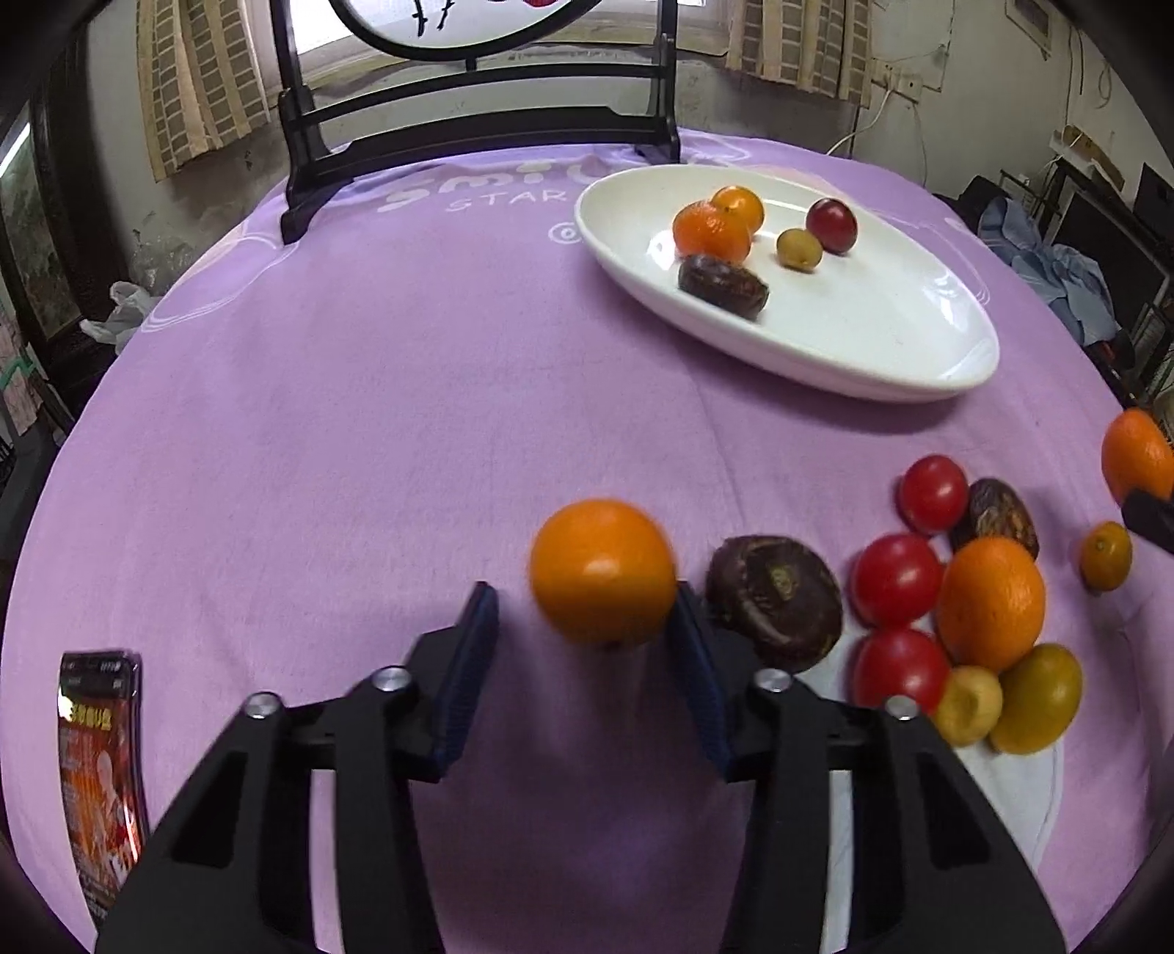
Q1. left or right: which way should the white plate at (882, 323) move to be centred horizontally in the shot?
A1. left

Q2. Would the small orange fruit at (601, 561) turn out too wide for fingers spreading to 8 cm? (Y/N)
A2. N

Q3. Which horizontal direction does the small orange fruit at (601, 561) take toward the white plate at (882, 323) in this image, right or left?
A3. right

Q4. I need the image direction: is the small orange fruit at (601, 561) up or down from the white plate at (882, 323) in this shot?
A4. down

